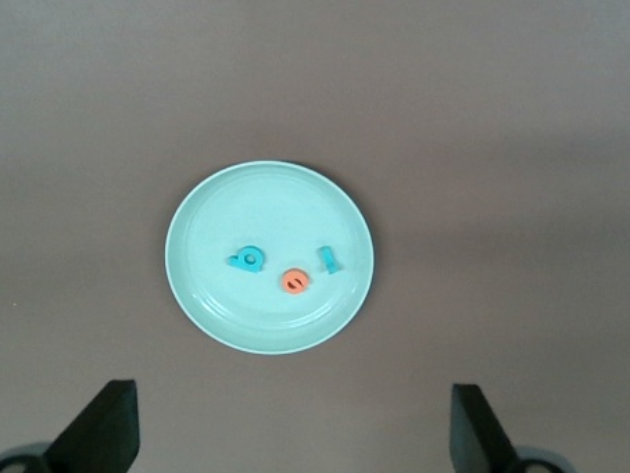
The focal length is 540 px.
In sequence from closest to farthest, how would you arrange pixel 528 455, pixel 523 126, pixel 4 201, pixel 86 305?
pixel 523 126 → pixel 4 201 → pixel 86 305 → pixel 528 455

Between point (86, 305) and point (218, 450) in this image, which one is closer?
point (86, 305)

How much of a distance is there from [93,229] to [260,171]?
7.07 inches

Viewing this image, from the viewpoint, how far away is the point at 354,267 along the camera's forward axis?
528mm

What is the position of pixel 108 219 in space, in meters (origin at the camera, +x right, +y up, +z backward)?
(-0.202, 0.017, -0.534)

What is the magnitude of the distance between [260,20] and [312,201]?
0.172 m

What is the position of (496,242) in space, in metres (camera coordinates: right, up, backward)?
(0.180, -0.005, -0.528)

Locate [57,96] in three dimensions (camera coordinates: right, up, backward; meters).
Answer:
(-0.237, 0.130, -0.494)

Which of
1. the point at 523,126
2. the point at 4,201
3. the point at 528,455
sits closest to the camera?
the point at 523,126

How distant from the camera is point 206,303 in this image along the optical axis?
54.7cm

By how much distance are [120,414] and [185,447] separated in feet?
1.718

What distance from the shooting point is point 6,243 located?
1.785ft

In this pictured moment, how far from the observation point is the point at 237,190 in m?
0.512

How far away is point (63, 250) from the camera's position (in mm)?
546

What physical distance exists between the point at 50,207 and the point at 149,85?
6.24 inches

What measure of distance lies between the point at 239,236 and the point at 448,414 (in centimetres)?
30.1

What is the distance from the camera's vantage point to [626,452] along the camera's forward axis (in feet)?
1.976

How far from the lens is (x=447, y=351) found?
57.0 centimetres

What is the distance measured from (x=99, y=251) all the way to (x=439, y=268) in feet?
1.117

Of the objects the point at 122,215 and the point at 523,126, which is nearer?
the point at 523,126

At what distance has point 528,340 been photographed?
0.562 m

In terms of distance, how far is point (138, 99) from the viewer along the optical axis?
493 mm

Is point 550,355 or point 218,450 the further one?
point 218,450
